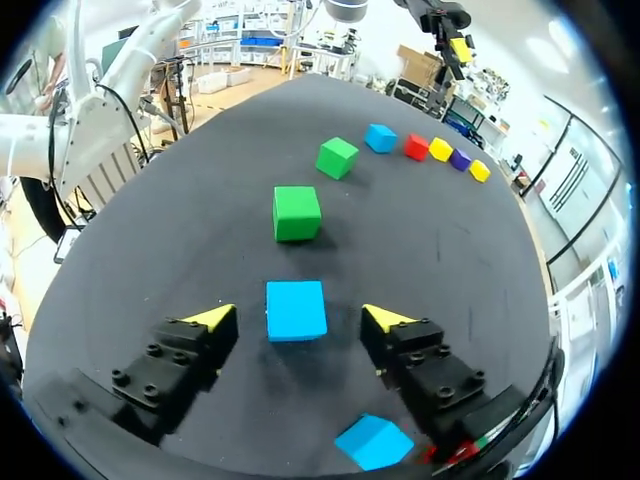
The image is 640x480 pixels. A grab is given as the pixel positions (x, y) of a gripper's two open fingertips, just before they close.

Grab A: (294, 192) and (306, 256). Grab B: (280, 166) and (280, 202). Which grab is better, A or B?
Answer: A

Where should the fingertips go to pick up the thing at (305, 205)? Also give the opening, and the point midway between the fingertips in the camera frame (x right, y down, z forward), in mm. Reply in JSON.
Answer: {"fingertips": [[259, 221], [326, 220]], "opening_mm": 53, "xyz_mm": [-10, -9, 165]}

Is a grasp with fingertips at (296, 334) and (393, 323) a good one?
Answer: No

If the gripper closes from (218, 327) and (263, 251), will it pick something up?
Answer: No

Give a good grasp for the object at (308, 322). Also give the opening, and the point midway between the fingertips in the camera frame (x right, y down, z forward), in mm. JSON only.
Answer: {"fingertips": [[249, 317], [333, 315]], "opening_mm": 52, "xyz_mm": [-8, 52, 122]}

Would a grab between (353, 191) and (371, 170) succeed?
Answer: No

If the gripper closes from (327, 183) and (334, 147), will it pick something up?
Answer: Yes

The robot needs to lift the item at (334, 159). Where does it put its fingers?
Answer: [[317, 152], [356, 175]]

